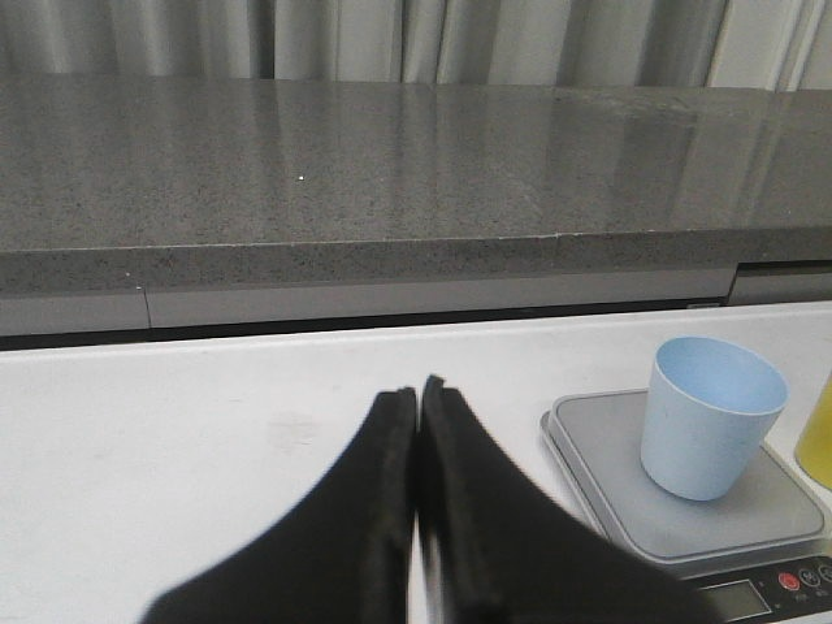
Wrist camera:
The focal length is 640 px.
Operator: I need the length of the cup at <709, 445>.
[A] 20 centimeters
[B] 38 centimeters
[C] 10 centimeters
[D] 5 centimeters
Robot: C
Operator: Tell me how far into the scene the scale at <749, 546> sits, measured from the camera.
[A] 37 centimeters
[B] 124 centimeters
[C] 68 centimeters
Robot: A
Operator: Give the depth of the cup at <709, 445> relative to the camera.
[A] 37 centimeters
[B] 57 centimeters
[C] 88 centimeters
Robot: A
